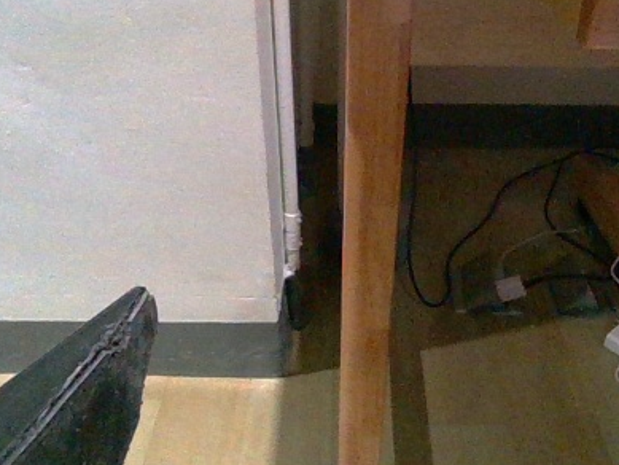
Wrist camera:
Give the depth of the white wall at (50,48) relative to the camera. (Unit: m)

0.696

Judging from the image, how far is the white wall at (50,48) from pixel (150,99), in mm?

117

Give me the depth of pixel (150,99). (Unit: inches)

28.8

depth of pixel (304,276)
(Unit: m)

1.181

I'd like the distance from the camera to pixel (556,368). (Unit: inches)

39.0

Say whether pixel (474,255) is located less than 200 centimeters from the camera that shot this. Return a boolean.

True

